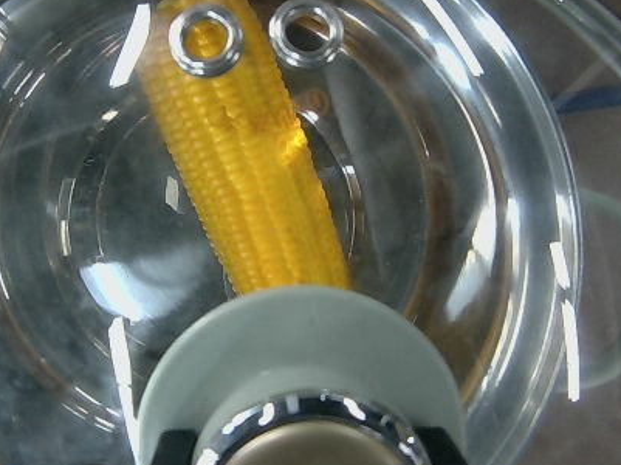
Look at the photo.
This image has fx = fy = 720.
Camera distance of the lid at (45,281)?
A: 15.3 centimetres
B: 29.2 centimetres

B: 29.2 centimetres

The corn at (248,180) is less than 60 centimetres from camera, true?
A: Yes
B: No

A: Yes

What distance is the surface at (409,258) from the camera at?
A: 31.9 centimetres
B: 62.3 centimetres
C: 121.8 centimetres
D: 16.3 centimetres

A: 31.9 centimetres

Which one is closer up, the surface at (521,202) or the surface at (226,403)?
A: the surface at (226,403)
B: the surface at (521,202)

A: the surface at (226,403)

